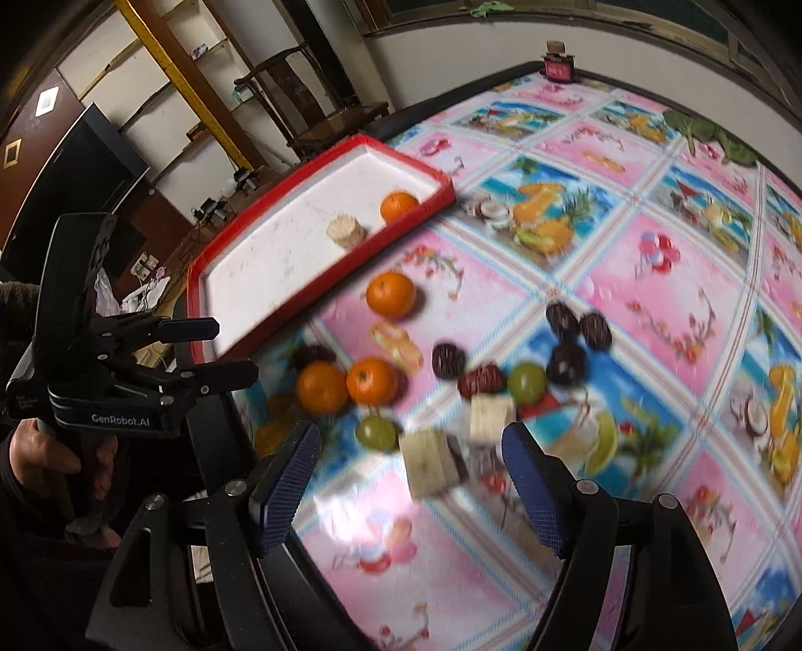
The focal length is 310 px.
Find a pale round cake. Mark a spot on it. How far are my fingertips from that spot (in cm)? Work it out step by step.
Where the fingertips would meet: pixel (411, 429), depth ≈ 12.9 cm
Pale round cake: pixel (345, 231), depth ≈ 26.7 cm
Forward = object depth - fingertip depth = 26.7 - 12.9 = 13.8 cm
Right of the fingertips ≈ -6.0 cm
Down from the fingertips ≈ -14.1 cm
Total distance = sqrt(forward^2 + right^2 + down^2) = sqrt(13.8^2 + (-6.0)^2 + (-14.1)^2) = 20.6 cm
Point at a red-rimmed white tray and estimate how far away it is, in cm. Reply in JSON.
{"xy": [321, 166], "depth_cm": 35.3}
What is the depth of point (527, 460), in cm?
8.6
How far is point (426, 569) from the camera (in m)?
0.149
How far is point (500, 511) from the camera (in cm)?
15.5
